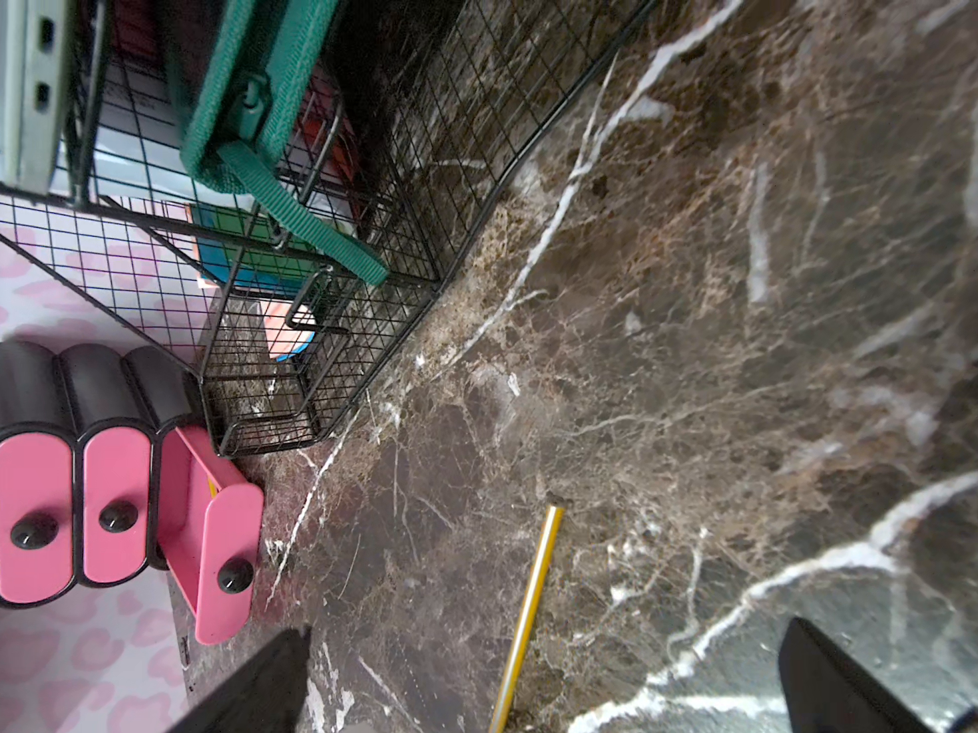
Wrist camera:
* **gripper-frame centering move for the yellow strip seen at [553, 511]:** 11 mm to the right / 50 mm down.
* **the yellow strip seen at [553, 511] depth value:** 212 mm.
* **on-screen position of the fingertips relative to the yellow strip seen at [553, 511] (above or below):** Below.
